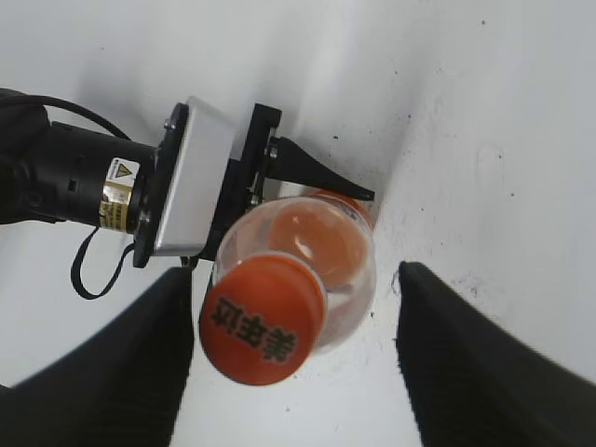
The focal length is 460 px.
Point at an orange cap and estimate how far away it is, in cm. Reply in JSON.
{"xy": [262, 318], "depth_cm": 11.3}
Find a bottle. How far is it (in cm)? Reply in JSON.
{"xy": [294, 278], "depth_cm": 11.8}
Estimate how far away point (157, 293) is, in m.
0.100
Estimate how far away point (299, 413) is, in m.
0.358
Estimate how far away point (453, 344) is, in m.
0.083
